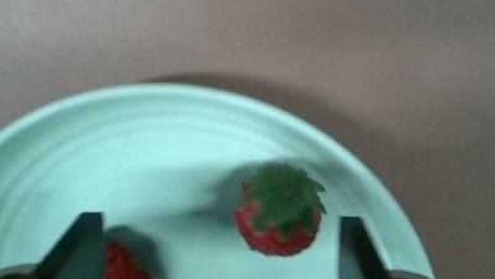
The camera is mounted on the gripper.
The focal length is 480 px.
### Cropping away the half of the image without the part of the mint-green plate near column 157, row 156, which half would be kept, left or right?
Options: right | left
left

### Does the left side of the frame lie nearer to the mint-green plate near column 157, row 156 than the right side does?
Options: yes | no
yes

